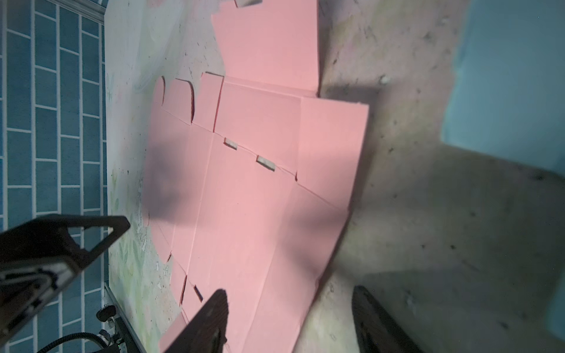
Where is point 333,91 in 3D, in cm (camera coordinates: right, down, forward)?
(2.4, -4.6, 10.4)

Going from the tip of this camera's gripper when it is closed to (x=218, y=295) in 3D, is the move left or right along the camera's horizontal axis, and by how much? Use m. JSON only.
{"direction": "left", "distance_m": 0.029}

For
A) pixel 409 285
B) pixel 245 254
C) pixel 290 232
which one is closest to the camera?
pixel 409 285

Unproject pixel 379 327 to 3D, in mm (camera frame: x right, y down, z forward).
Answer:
(32, 46, 69)

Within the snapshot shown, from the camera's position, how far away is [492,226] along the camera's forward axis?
0.067 m

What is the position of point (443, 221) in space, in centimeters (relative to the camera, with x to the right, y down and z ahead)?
(5.9, 1.3, 7.6)

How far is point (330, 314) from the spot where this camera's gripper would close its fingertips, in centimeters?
3.1

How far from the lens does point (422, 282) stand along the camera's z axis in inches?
3.15

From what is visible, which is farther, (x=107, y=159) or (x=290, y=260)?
(x=107, y=159)

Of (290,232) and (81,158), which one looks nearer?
(290,232)

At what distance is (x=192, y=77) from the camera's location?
0.686 feet

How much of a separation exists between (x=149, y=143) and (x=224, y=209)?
219 mm

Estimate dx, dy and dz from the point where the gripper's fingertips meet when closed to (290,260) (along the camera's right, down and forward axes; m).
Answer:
(0.003, -0.007, 0.029)

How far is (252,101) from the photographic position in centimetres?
14.4

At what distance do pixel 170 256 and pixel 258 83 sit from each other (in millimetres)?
230

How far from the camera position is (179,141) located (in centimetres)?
22.7

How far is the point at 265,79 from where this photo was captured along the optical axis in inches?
5.32

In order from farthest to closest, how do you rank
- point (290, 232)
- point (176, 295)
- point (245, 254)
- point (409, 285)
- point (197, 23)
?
point (176, 295)
point (197, 23)
point (245, 254)
point (290, 232)
point (409, 285)

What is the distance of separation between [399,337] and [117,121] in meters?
0.602

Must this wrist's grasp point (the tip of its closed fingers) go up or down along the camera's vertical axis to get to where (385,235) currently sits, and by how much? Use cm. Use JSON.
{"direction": "up", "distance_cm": 2.9}

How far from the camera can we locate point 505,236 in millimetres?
65

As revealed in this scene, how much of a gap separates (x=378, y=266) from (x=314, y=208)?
4.0 centimetres

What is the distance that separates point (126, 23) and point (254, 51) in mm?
436

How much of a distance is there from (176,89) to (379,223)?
0.840 ft

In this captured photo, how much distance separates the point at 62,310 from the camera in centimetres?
52.3

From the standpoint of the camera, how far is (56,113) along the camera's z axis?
1.716 feet

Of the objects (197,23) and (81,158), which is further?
(81,158)
